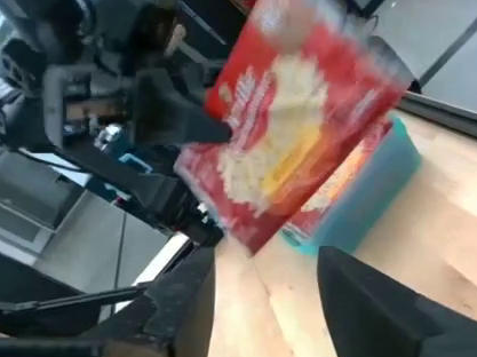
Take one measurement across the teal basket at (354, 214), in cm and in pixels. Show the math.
Real span ≈ 16.7 cm
Edge pixels: (305, 253), (413, 145)
Span in the image = √((413 - 305)² + (253 - 145)²) = 153 px
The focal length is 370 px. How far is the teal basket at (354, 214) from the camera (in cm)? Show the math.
Distance from the camera = focal length · real span / span in the image = 370 · 16.7 / 153 = 40.4 cm
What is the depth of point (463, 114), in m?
0.387
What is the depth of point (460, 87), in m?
1.547
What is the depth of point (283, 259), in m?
0.521
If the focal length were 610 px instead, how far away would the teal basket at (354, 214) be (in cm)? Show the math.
Distance from the camera = focal length · real span / span in the image = 610 · 16.7 / 153 = 66.6 cm
